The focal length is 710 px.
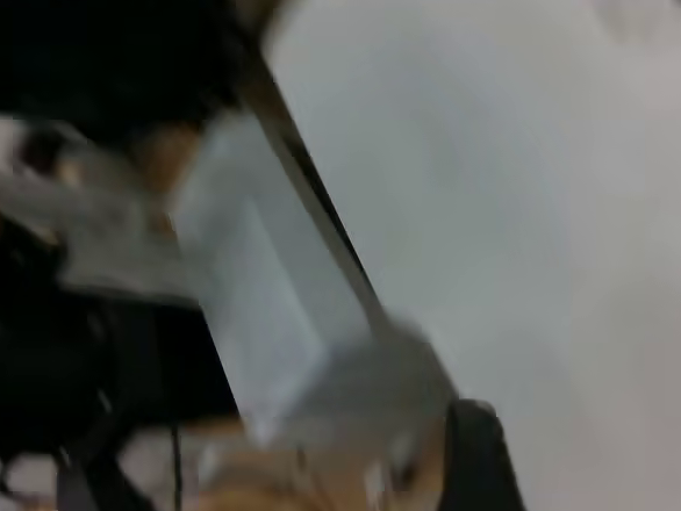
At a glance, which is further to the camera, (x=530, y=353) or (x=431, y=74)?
(x=431, y=74)

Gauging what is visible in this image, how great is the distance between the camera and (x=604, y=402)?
1.216ft

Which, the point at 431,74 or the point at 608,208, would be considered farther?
the point at 431,74

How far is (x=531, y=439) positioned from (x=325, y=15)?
430mm

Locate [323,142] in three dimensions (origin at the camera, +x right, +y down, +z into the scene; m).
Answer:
(-0.015, -0.100, 0.621)

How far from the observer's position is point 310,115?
2.114 ft

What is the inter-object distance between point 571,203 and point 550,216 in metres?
0.015

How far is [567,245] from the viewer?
1.331ft

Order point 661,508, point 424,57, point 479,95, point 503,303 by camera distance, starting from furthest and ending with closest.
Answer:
point 424,57, point 479,95, point 503,303, point 661,508

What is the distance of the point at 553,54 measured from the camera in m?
0.443

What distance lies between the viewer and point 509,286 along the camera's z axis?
0.433 metres

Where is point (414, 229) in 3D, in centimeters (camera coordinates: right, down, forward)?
(5.3, -1.9, 50.9)

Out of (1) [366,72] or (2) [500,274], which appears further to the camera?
(1) [366,72]

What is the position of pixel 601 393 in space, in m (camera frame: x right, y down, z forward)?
(0.136, 0.072, 0.373)

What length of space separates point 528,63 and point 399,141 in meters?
0.119

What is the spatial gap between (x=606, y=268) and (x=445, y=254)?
0.395 feet

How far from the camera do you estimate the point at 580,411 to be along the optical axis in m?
0.381

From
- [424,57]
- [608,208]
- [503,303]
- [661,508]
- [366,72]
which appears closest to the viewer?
[661,508]

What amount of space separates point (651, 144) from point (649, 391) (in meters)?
0.130

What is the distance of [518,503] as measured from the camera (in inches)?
3.66

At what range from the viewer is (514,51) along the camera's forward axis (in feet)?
1.534

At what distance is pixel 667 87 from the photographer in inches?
14.90

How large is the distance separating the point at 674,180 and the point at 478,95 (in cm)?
16.0
